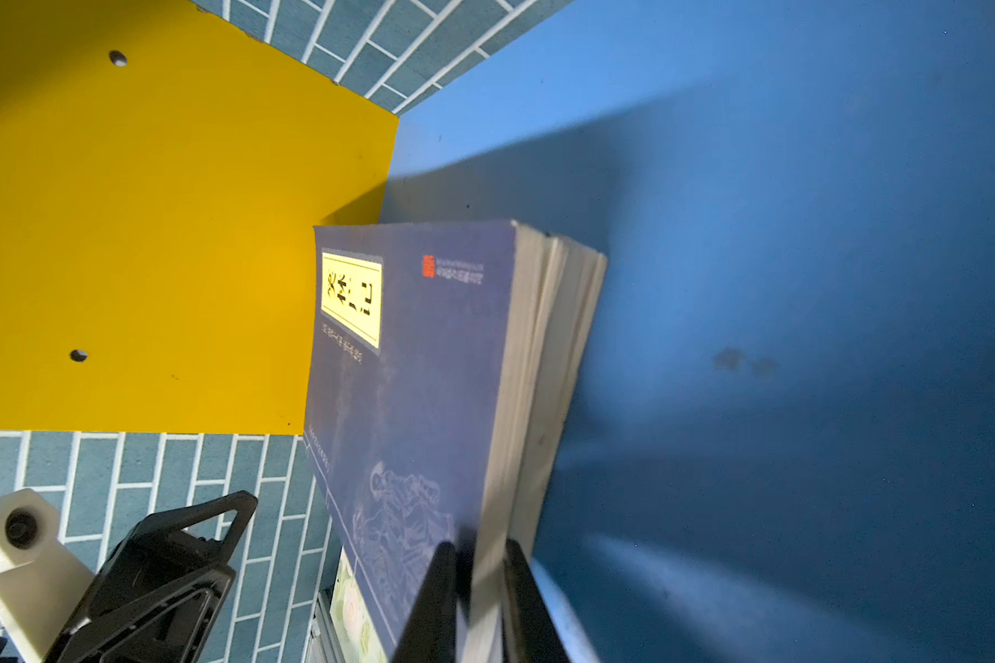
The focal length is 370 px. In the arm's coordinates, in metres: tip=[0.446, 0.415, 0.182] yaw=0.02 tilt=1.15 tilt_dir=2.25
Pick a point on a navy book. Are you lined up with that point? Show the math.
Navy book: pixel (422, 402)
Going straight down, the gripper lands at: (533, 550)
Error right in the image ≈ -0.009 m
Error up in the image ≈ 0.038 m
Image right, in the arm's axes = (cos(yaw), sin(yaw)) = (cos(0.02), sin(0.02)) = (1.000, 0.020)
Image up, in the arm's axes = (-sin(yaw), cos(yaw)) = (-0.020, 1.000)
Move = error right * image right + error up * image up = -0.009 * (1.000, 0.020) + 0.038 * (-0.020, 1.000) = (-0.010, 0.038) m
New position = tip + move = (0.446, 0.415) + (-0.010, 0.038) = (0.436, 0.453) m
Length of the move = sqrt((-0.010)^2 + 0.038^2) = 0.039 m
Lined up (within 0.02 m)? 0.039 >= 0.02, so no
